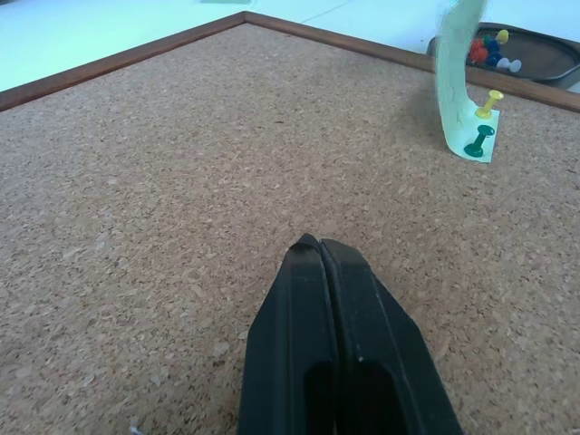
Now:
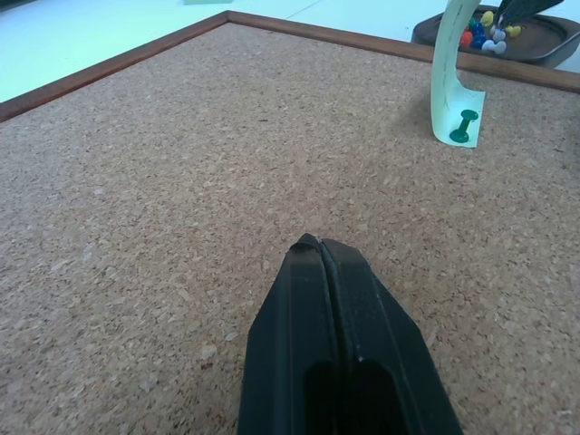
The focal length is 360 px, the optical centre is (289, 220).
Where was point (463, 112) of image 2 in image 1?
[479, 127]
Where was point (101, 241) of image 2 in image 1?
[114, 231]
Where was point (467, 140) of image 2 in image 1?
[481, 154]
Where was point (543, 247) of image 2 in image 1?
[555, 266]
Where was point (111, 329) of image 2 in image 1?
[122, 320]
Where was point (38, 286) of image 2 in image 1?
[49, 273]
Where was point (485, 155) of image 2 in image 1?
[499, 171]
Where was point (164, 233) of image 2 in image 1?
[178, 227]
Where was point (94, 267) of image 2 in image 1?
[107, 257]
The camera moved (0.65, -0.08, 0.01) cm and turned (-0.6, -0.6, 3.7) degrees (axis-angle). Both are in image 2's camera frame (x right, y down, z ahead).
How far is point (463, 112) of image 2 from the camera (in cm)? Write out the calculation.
In image 1: (479, 127)
Lens distortion: small
With the camera's turn undone = (479, 127) rotated by (0.6, 0.6, -3.7) degrees = (478, 110)
Disparity in x = 478 - 463 = 15 px
Pixels from centre = 478 - 289 = 189 px
Depth = (focal length * move right - pixels from centre * move ahead) / disparity = (360 * 0.65 - 189 * 0.01) / 15 = (234 - 1.89) / 15 = 232.11 / 15 = 15.5 cm
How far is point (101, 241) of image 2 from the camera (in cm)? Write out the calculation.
In image 1: (114, 231)
Lens distortion: small
With the camera's turn undone = (114, 231) rotated by (0.6, 0.6, -3.7) degrees = (120, 238)
Disparity in x = 120 - 101 = 19 px
Pixels from centre = 120 - 289 = -169 px
Depth = (focal length * move right - pixels from centre * move ahead) / disparity = (360 * 0.65 - (-169) * 0.01) / 19 = (234 - (-1.69)) / 19 = 235.69 / 19 = 12.4 cm
